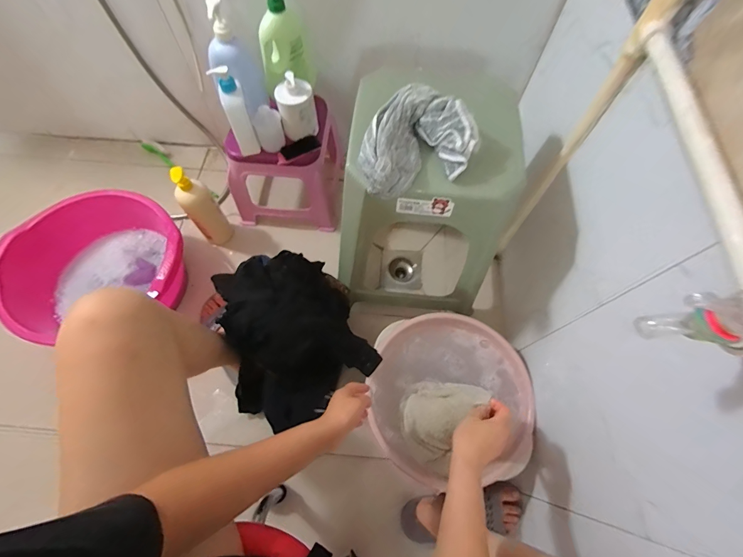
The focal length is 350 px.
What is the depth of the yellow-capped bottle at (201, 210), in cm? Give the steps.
Edge pixels: (172, 166), (226, 243)
Real size ~ 25.8 cm
Size in the image = sqrt((226 - 172)**2 + (243 - 166)**2) = 94 px
Distance from the camera = focal length * real size / size in the image = 350 * 25.8 / 94 = 96.1 cm
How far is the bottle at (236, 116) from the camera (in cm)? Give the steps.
Edge pixels: (217, 66), (255, 154)
Real size ~ 21.3 cm
Size in the image = sqrt((255 - 217)**2 + (154 - 66)**2) = 96 px
Distance from the camera = focal length * real size / size in the image = 350 * 21.3 / 96 = 77.7 cm
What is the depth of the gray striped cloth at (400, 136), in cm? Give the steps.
Edge pixels: (361, 141), (479, 141)
Real size ~ 18.0 cm
Size in the image = 479 - 361 = 118 px
Distance from the camera = focal length * real size / size in the image = 350 * 18.0 / 118 = 53.4 cm
